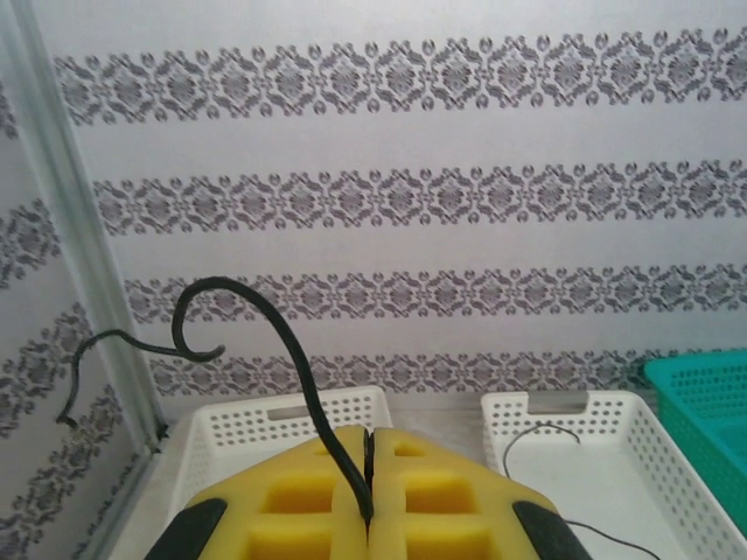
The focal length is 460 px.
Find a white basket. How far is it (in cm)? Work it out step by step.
Location: (626, 483)
Edge pixels: (594, 526), (645, 404)
Span in the image = √((645 − 594)² + (526 − 404)²) = 132 px
Physical span ≈ 16.5 cm
Depth = focal length × physical span / span in the image = 460 × 16.5 / 132 = 57.5 cm
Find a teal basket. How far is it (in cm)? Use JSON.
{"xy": [702, 387], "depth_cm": 63.0}
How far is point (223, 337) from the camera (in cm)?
65.2
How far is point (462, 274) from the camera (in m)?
0.600
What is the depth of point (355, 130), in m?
0.519
